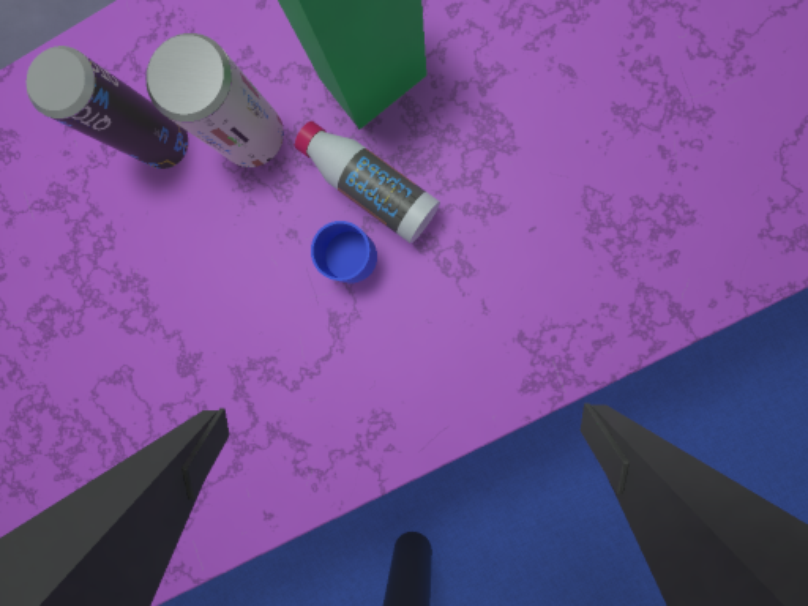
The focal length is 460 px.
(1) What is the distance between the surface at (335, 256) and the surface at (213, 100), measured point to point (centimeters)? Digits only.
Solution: 16.6
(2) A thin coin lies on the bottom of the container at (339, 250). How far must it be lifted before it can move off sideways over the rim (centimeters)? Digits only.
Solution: 4.3
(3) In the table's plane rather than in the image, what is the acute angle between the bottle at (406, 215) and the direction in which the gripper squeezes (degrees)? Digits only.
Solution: 37
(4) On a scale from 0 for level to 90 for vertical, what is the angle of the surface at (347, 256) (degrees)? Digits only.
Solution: 0
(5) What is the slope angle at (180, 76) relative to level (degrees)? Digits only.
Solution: 0
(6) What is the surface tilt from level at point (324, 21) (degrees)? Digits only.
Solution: 90
